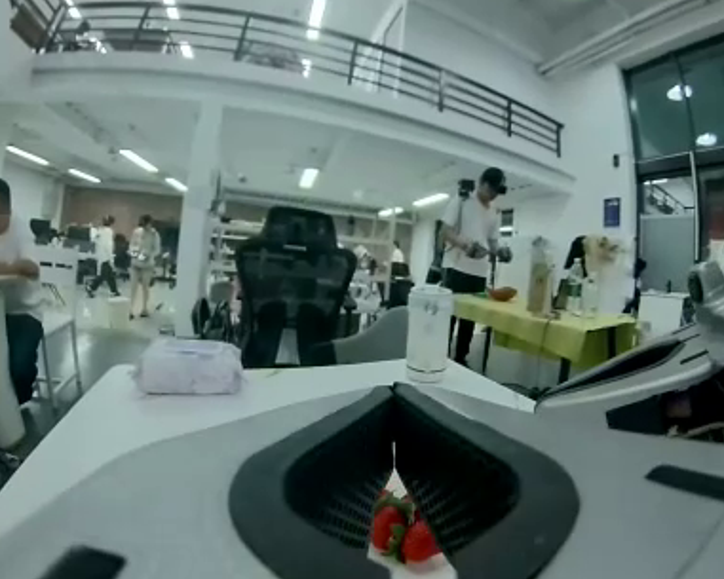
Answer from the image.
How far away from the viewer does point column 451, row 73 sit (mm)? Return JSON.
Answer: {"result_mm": 3318}
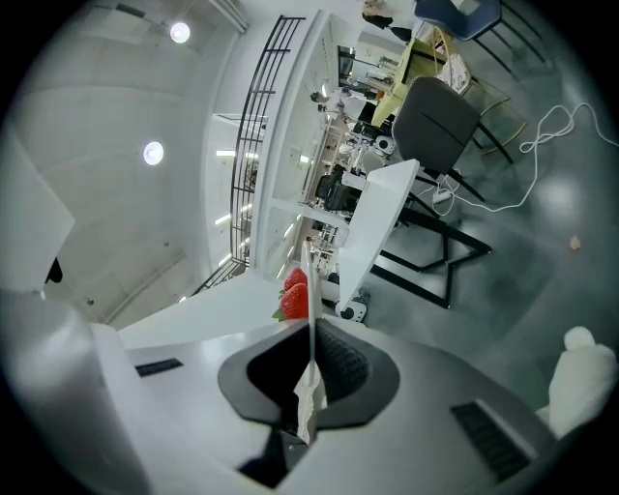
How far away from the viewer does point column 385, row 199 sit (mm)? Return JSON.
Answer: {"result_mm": 573}
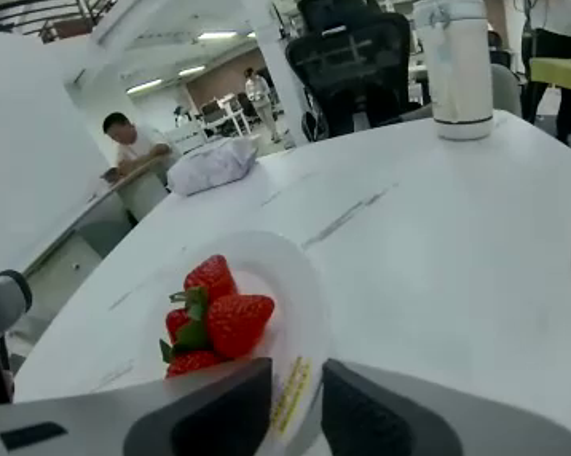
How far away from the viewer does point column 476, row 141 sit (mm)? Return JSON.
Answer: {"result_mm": 263}
